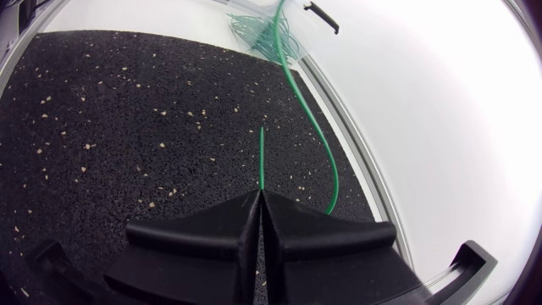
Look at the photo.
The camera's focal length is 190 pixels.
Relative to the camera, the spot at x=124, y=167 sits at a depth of 5.3 inches.
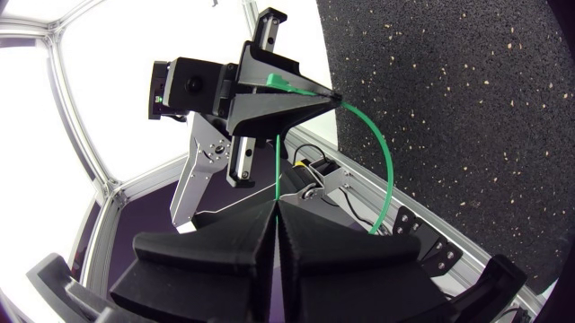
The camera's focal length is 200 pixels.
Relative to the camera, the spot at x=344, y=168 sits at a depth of 18.1 inches.
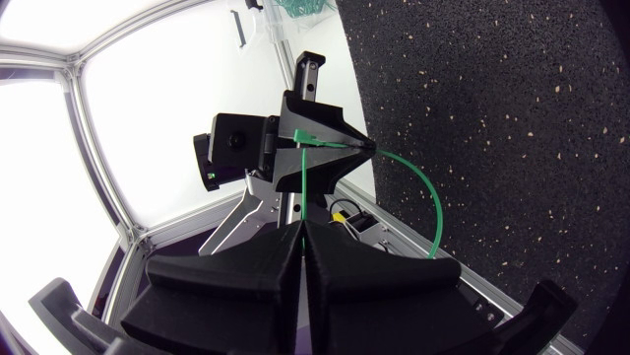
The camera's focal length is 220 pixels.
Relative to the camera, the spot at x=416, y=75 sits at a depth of 10.2 inches.
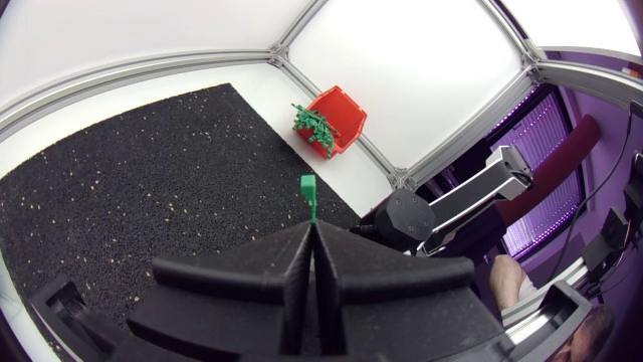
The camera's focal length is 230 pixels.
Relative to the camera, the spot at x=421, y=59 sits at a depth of 26.6 inches.
